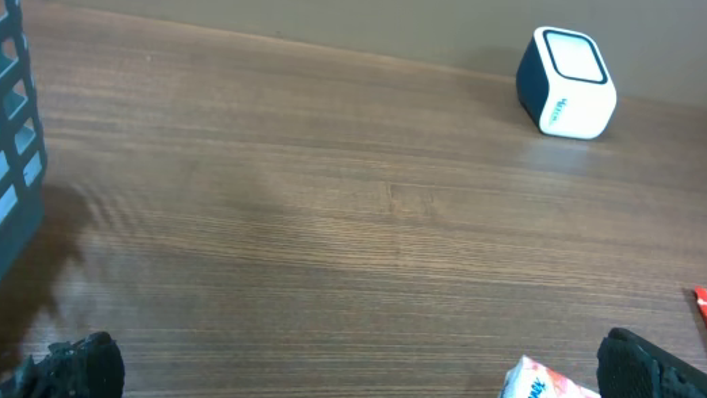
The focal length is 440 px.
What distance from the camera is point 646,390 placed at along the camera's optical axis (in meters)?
0.08

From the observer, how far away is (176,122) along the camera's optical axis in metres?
0.41

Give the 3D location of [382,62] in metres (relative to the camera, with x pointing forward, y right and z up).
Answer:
(0.580, 0.039, 0.180)

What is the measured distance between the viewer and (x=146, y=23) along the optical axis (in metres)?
0.55

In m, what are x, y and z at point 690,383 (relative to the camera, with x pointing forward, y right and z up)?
(0.068, 0.054, -0.030)

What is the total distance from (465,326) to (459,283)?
0.04 metres

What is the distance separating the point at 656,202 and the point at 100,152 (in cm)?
52.8

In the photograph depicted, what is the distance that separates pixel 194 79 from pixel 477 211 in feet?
1.05

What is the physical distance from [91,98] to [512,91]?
492mm

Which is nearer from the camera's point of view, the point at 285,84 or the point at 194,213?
the point at 194,213

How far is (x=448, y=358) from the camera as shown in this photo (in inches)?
10.65

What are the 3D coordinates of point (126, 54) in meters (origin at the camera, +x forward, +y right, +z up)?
(0.482, -0.245, 0.156)

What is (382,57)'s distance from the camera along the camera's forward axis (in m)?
0.59

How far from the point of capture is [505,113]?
535 millimetres

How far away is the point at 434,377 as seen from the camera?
0.851 ft

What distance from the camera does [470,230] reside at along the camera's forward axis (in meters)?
0.36

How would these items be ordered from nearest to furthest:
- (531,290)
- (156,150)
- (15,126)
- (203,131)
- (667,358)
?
(667,358), (15,126), (531,290), (156,150), (203,131)

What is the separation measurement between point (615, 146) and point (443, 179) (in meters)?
0.26

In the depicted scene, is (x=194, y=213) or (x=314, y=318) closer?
(x=314, y=318)

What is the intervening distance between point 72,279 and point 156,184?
0.313ft

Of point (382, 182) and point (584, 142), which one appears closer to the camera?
point (382, 182)

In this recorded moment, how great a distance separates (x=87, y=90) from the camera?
422mm

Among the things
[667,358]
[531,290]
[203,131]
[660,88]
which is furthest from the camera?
[660,88]
